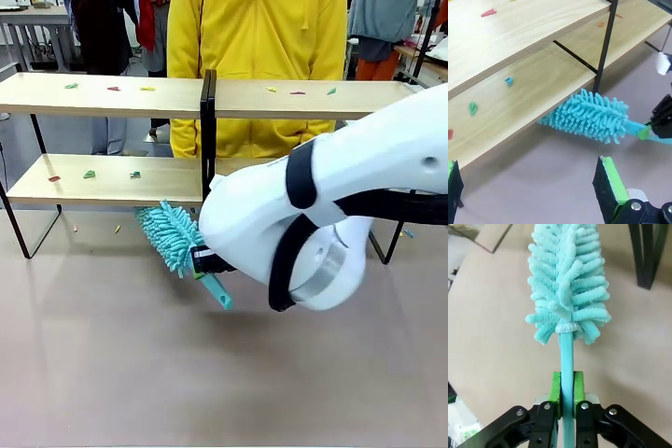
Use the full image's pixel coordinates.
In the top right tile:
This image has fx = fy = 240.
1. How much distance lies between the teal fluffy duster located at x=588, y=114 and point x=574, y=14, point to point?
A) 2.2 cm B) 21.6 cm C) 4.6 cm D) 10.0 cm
B
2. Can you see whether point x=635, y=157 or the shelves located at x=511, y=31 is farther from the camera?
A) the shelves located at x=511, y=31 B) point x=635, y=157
B
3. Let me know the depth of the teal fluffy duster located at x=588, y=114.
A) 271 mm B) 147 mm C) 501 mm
C
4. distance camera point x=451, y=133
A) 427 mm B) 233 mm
A
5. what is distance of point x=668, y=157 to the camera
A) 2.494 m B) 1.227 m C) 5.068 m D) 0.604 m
D
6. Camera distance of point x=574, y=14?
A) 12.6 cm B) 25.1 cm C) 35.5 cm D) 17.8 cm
C
